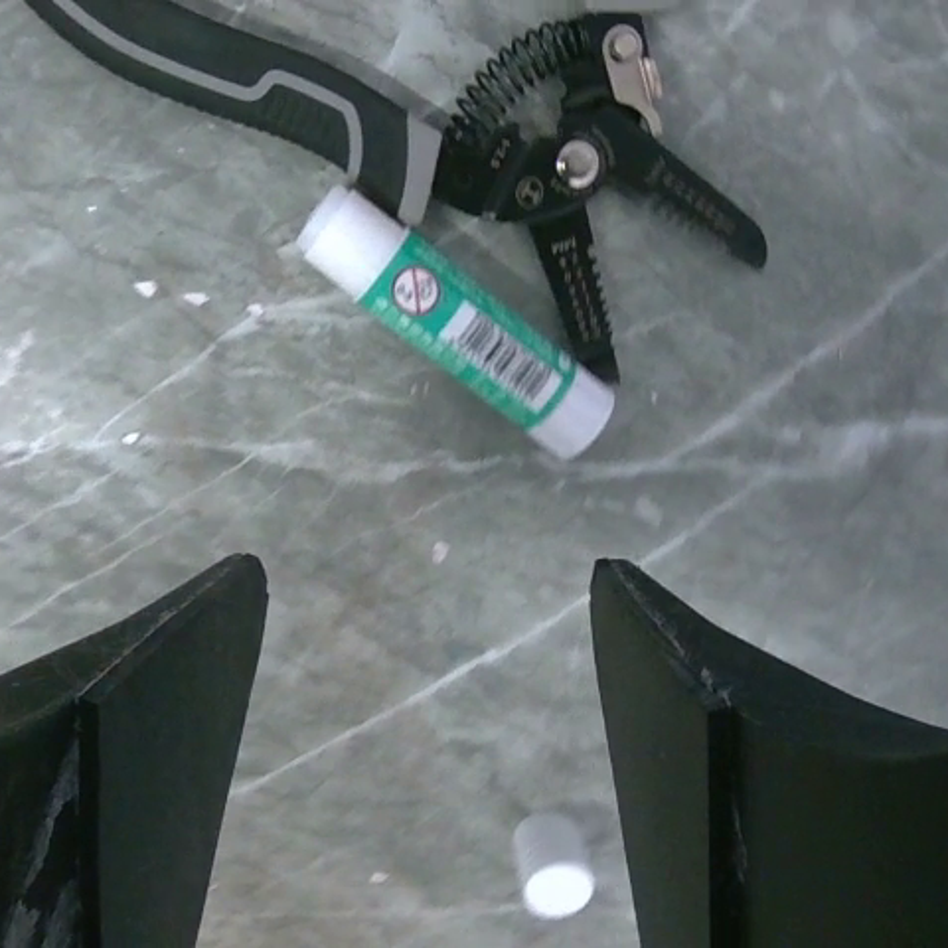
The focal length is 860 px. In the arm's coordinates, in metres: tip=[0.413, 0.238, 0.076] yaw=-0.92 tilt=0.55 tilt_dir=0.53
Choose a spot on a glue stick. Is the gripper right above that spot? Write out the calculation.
Glue stick: at (372, 255)
Going straight down, the gripper lands at: (418, 463)
Gap right in the image ≈ -0.009 m
Gap up in the image ≈ 0.051 m
Image right, in the arm's axes = (cos(yaw), sin(yaw)) = (cos(-0.92), sin(-0.92)) = (0.606, -0.796)
Image up, in the arm's axes = (-sin(yaw), cos(yaw)) = (0.796, 0.606)
Move = gap right × image right + gap up × image up = -0.009 × (0.606, -0.796) + 0.051 × (0.796, 0.606) = (0.035, 0.038) m
Target = tip + move = (0.413, 0.238) + (0.035, 0.038) = (0.448, 0.276) m
Distance to move = √(0.035² + 0.038²) = 0.052 m
Lined up (within 0.02 m)? 0.052 ≥ 0.02, so no
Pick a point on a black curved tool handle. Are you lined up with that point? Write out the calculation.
Black curved tool handle: at (196, 60)
Going straight down, the gripper lands at: (418, 463)
Gap right in the image ≈ -0.042 m
Gap up in the image ≈ 0.089 m
Image right, in the arm's axes = (cos(yaw), sin(yaw)) = (cos(-0.92), sin(-0.92)) = (0.606, -0.796)
Image up, in the arm's axes = (-sin(yaw), cos(yaw)) = (0.796, 0.606)
Move = gap right × image right + gap up × image up = -0.042 × (0.606, -0.796) + 0.089 × (0.796, 0.606) = (0.045, 0.087) m
Target = tip + move = (0.413, 0.238) + (0.045, 0.087) = (0.458, 0.325) m
Distance to move = √(0.045² + 0.087²) = 0.098 m
Lined up (within 0.02 m)? 0.098 ≥ 0.02, so no
